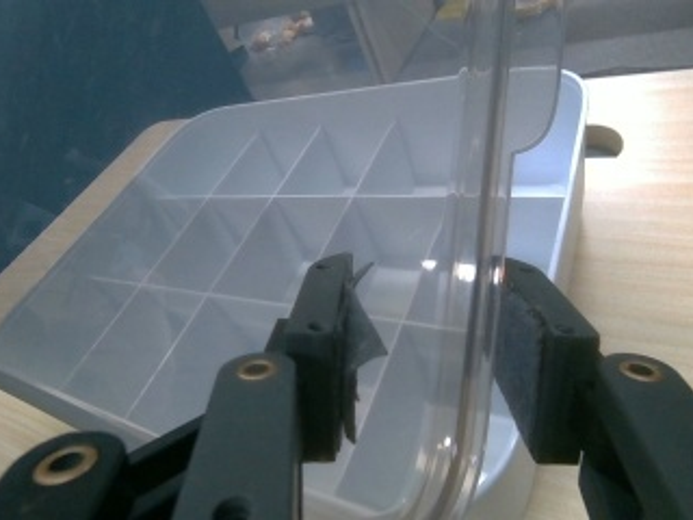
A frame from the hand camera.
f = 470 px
point (594, 122) z distance from camera (cm) = 33.0
point (572, 490) camera depth (cm) = 19.6
extra depth of point (559, 174) over point (561, 488) (cm) = 9.4
estimated 3D distance, point (585, 308) to point (594, 122) (cm) = 16.1
proximity winner point (626, 81) vs point (631, 241) = point (631, 241)
point (585, 308) observed depth (cm) = 24.5
Distance (point (626, 81), point (561, 488)) (cm) = 30.3
